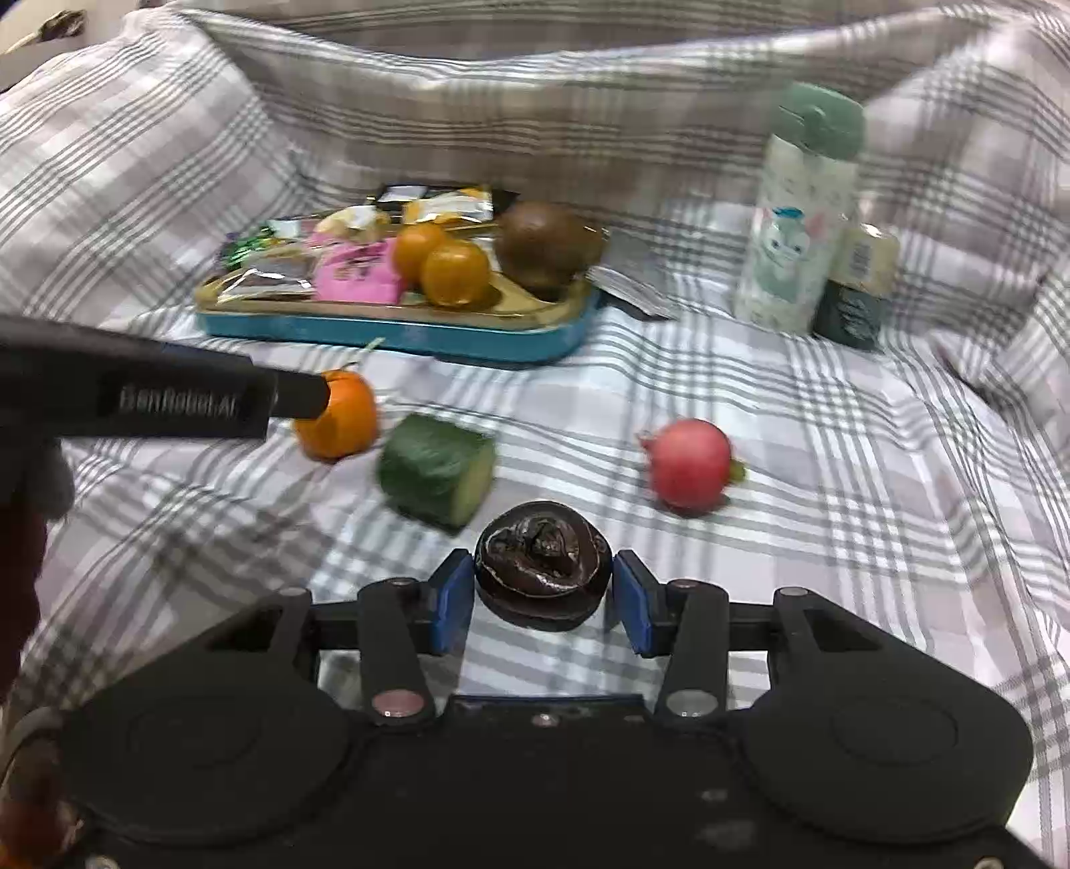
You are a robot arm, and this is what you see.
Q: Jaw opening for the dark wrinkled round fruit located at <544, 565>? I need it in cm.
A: 3.8 cm
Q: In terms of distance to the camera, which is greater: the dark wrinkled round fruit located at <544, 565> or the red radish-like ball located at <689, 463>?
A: the red radish-like ball
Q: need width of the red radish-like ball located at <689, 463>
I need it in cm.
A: 3.7 cm
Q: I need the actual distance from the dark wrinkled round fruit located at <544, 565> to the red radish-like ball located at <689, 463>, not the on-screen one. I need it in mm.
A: 78 mm
